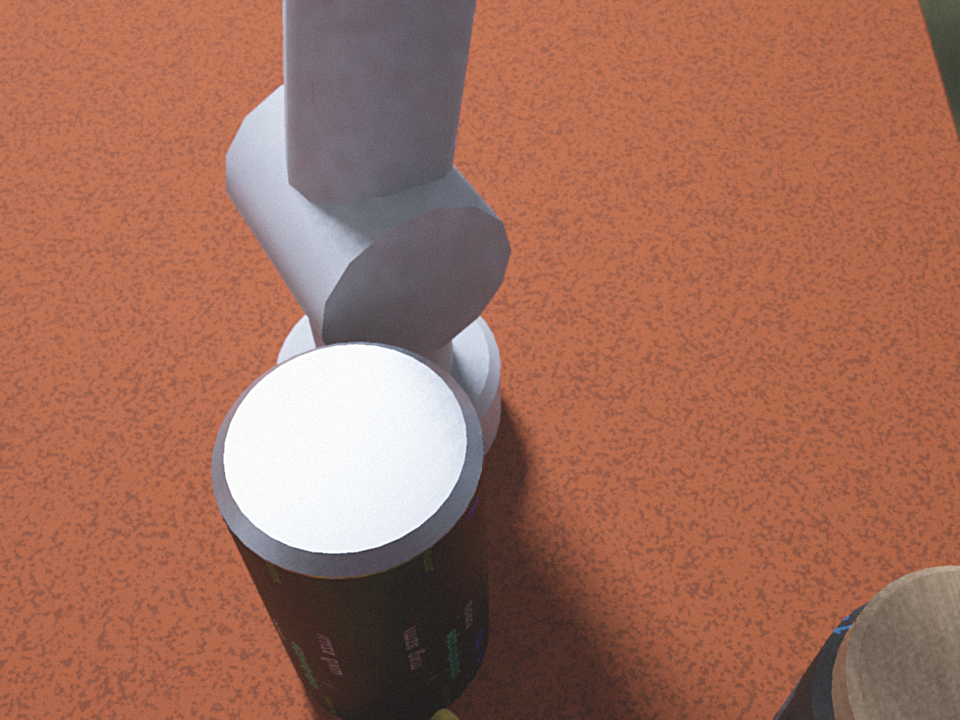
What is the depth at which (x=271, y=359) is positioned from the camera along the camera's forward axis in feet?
1.36

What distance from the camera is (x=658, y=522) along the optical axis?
0.37m

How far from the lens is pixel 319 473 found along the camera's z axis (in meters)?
0.24

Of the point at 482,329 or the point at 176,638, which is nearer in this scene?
the point at 176,638

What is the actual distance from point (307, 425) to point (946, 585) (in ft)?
0.48

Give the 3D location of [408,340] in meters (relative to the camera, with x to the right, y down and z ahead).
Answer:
(-0.021, -0.006, 0.309)

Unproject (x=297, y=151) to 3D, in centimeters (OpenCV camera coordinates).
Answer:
(-4.8, -5.5, 27.6)

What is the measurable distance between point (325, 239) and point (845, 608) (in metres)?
0.21

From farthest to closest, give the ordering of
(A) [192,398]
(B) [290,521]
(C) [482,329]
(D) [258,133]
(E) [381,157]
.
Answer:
1. (A) [192,398]
2. (C) [482,329]
3. (D) [258,133]
4. (E) [381,157]
5. (B) [290,521]

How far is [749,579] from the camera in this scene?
357 mm

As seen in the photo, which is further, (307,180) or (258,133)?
(258,133)

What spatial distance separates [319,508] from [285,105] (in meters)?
0.11

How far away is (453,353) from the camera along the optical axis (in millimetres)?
372

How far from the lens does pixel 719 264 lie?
44.0 centimetres

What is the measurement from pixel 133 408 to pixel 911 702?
30.0cm

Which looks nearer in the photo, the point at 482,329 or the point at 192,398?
the point at 482,329

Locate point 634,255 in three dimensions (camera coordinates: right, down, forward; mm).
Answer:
(66, -45, 444)

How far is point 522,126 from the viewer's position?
49.3 centimetres

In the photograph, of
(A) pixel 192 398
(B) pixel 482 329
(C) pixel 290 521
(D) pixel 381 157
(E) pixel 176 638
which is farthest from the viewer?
(A) pixel 192 398

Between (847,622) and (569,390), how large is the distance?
0.605ft

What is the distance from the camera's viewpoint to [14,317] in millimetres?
431

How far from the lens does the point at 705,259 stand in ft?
1.45

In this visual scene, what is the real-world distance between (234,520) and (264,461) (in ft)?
0.05
